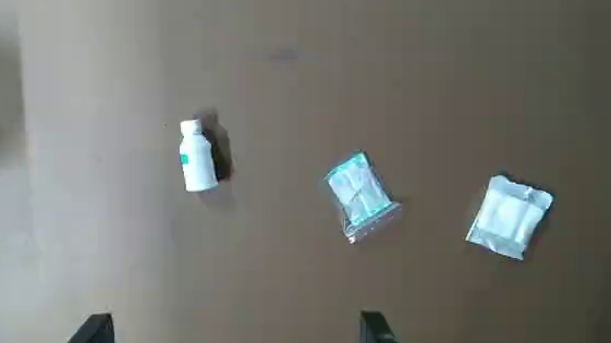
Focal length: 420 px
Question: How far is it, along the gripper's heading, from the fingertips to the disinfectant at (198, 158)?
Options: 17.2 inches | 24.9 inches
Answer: 17.2 inches

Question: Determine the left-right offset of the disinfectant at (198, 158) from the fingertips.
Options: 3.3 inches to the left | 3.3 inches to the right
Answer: 3.3 inches to the left

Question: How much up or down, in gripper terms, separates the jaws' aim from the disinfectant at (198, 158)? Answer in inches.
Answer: 0.7 inches up

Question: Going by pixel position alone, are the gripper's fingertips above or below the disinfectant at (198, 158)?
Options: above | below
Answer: below

